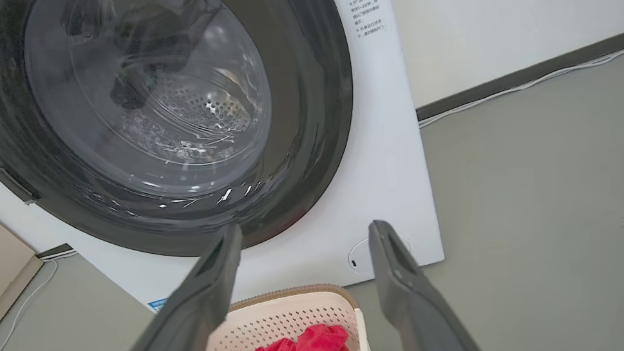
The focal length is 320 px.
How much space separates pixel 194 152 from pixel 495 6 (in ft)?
3.241

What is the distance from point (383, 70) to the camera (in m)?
0.409

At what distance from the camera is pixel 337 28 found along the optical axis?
0.363m

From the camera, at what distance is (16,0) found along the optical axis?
1.115ft

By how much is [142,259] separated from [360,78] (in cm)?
50.8

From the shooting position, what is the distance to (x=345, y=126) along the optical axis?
42.6cm

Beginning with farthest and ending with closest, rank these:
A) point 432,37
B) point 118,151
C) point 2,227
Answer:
point 2,227
point 432,37
point 118,151

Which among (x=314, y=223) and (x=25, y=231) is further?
(x=25, y=231)

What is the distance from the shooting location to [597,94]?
861 mm

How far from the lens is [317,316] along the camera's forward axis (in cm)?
52.2

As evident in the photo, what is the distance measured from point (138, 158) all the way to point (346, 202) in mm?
347

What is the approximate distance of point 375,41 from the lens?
0.389 m

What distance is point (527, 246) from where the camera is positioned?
588 millimetres

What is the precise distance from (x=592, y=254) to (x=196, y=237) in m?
0.674

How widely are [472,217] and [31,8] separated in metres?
0.810

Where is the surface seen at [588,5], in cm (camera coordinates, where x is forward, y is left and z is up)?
(98.7, -84.5, 52.1)

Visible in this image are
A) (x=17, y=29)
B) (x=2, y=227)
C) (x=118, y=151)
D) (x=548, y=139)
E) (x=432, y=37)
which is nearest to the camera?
(x=17, y=29)

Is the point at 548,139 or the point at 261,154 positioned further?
the point at 548,139

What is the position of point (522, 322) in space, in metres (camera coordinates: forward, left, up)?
(0.480, -0.333, -0.232)

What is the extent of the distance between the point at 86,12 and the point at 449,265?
0.707 m

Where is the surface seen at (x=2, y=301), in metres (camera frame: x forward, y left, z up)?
(1.185, 1.294, -0.521)

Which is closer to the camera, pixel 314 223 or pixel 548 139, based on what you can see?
pixel 314 223

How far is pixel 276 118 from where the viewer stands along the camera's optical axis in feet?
1.395
